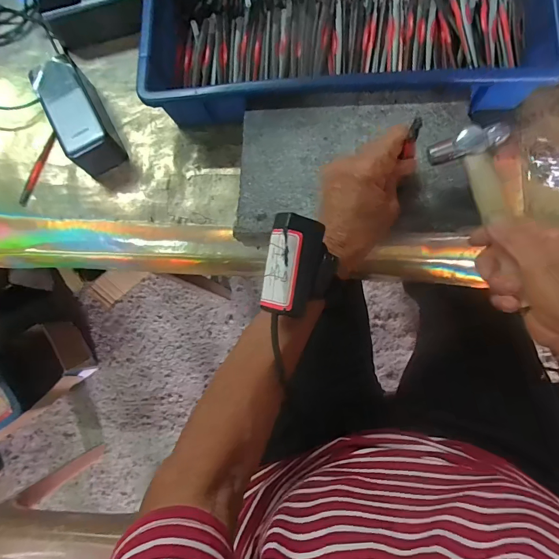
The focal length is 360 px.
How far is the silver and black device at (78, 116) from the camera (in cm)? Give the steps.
Edges: (48, 59), (105, 173)
Actual size ≈ 15.2 cm
Size in pixels = √((105 - 48)² + (173 - 59)²) = 127 px
Depth = focal length · actual size / size in pixels = 360 · 15.2 / 127 = 43.1 cm
